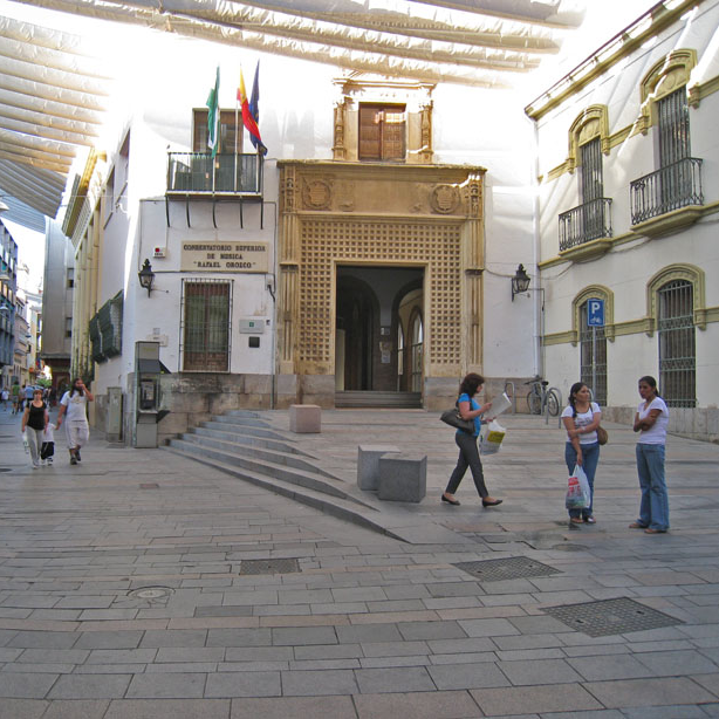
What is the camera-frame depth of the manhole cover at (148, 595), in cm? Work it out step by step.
Edge pixels: (128, 593), (172, 593)
Physical size across the line of sight ≈ 32.3 cm
Size in the image = 172 − 128 = 44 px
Focal length ≈ 670 px
Distance = focal length × physical size ÷ size in the image = 670 × 32.3 ÷ 44 = 491.8 cm
